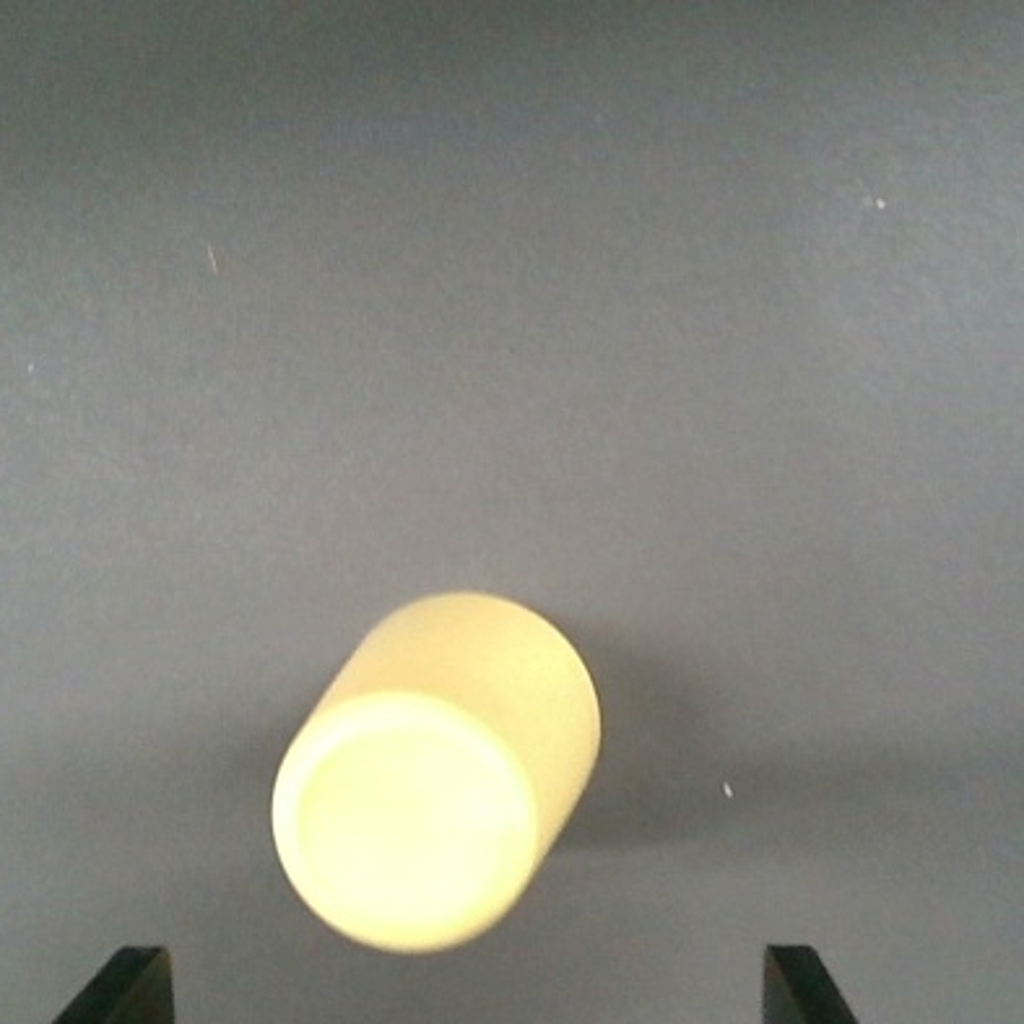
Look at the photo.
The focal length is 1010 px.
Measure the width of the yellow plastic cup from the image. 6 cm wide.
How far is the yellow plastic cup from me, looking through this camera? Somewhere near 20 cm.
